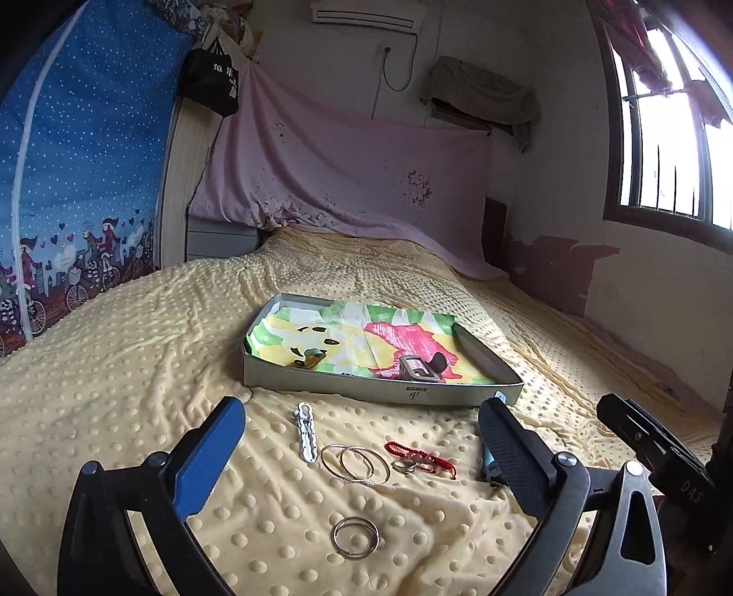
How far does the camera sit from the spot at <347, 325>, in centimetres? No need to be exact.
about 49 cm

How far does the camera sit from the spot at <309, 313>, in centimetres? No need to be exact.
about 49 cm

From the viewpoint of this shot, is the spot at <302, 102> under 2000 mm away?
yes

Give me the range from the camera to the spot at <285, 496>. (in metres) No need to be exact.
about 0.16 m

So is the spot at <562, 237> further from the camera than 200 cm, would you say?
no

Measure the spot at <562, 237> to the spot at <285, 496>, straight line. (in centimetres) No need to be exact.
about 157 cm

